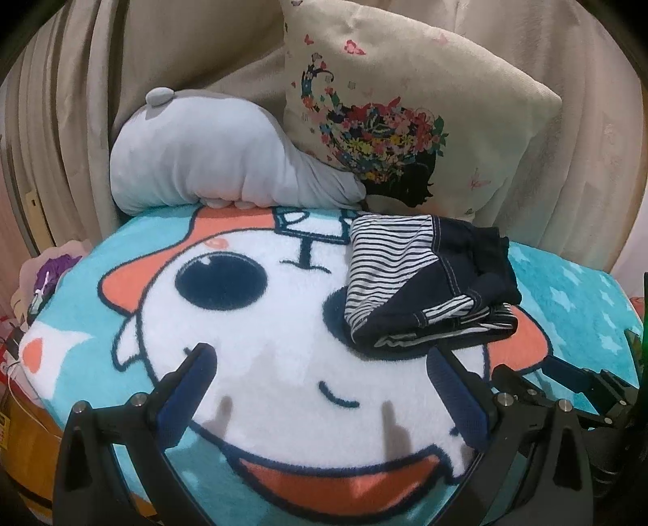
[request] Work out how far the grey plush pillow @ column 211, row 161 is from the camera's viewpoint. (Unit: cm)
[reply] 28.8 centimetres
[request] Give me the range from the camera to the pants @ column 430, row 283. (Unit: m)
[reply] 0.205 metres
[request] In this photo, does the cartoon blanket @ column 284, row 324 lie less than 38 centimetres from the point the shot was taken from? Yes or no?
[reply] yes
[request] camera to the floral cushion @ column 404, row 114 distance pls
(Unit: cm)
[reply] 22.7 centimetres
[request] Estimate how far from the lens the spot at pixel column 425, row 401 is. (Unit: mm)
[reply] 153 millimetres
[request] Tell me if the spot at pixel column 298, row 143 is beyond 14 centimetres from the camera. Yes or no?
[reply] yes
